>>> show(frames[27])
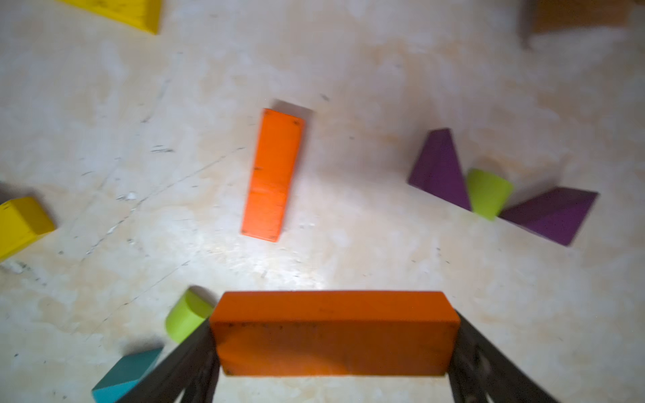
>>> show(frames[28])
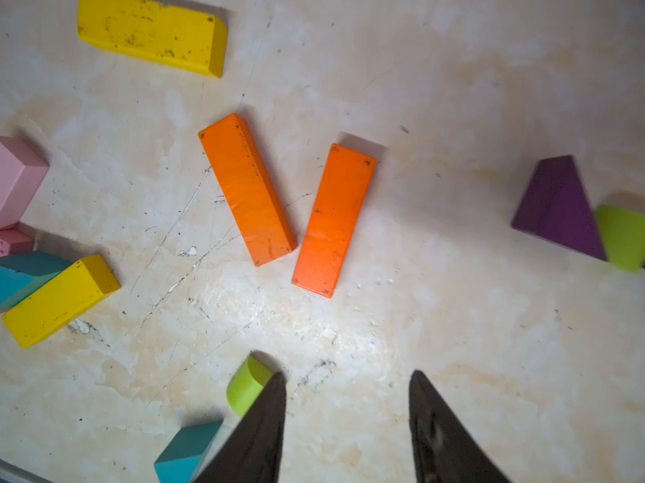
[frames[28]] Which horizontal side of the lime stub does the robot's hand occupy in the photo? left
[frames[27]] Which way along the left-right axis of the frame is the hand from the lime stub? left
